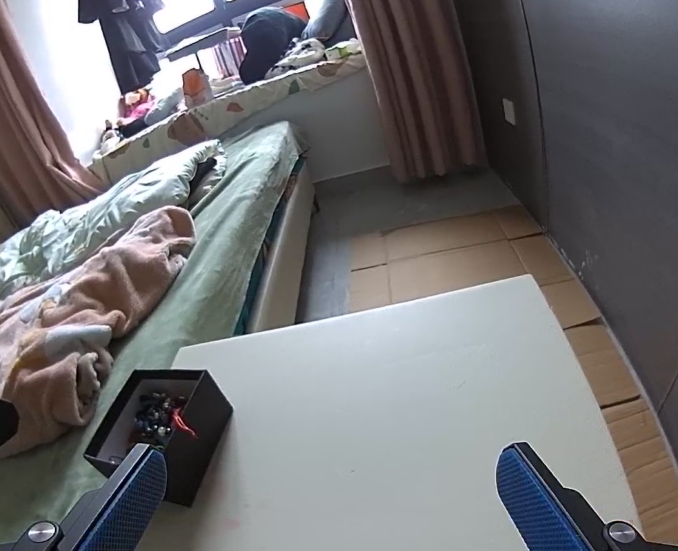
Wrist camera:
Q: distance from camera to the table seen at (x=387, y=439)?
A: 11.8 inches
Q: Is the surface at (x=603, y=281) further away from the camera than the surface at (x=166, y=533)?
A: yes
Q: Compute the depth of the surface at (x=657, y=333) in camera coordinates.
A: 23.5 inches
Q: Roughly how far is the table seen at (x=387, y=439) from the surface at (x=573, y=226) in the actual scene?
A: 37.5 inches
Q: Camera-to-surface at (x=284, y=531) range?
A: 9.9 inches
Q: Out of the surface at (x=460, y=219) and the surface at (x=573, y=226), which one is the farther away?
A: the surface at (x=460, y=219)
Q: How far away from the viewer does the surface at (x=398, y=91) sit?
A: 58.8 inches
